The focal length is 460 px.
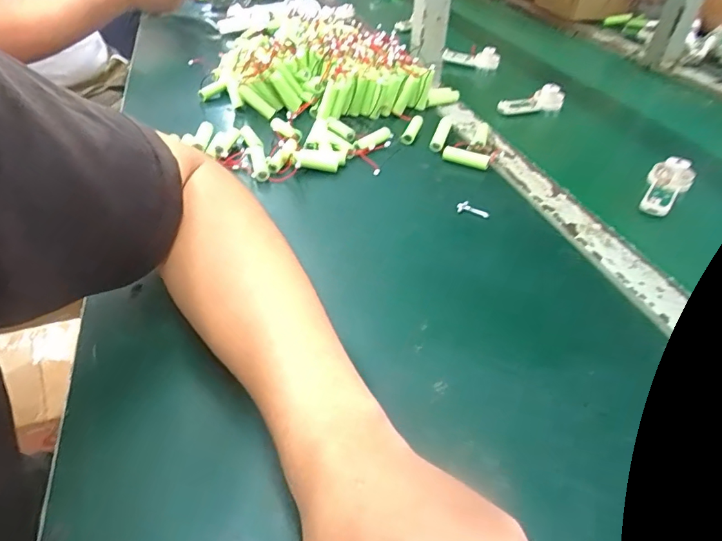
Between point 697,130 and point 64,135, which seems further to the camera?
point 697,130

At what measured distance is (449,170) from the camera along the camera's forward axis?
51.1 cm

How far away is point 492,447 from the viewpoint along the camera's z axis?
267 millimetres

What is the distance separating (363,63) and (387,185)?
0.22 m

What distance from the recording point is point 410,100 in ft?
1.99

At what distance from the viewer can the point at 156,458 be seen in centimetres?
25.9

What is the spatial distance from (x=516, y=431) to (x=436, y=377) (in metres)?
0.06

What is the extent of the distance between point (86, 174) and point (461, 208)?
0.31 meters

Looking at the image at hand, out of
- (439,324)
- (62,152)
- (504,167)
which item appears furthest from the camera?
(504,167)

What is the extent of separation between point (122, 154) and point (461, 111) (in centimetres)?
47.4

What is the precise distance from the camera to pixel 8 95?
0.672 ft

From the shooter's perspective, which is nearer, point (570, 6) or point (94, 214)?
point (94, 214)

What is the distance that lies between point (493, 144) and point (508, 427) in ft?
1.24

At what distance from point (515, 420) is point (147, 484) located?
0.21 meters

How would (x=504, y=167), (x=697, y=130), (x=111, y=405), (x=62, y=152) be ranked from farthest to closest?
(x=697, y=130) > (x=504, y=167) > (x=111, y=405) > (x=62, y=152)

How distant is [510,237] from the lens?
416 millimetres

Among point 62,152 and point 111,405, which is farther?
point 111,405

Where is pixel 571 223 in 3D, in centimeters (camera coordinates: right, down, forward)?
(19.7, -4.4, 43.3)

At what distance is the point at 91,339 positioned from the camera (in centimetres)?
31.9

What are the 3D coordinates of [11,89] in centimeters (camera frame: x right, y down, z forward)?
(-15.7, -8.1, 20.7)

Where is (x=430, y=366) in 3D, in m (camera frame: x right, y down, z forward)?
(0.046, 0.064, 0.307)

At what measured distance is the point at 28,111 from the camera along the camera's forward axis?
0.694ft

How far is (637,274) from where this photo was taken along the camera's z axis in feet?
1.26
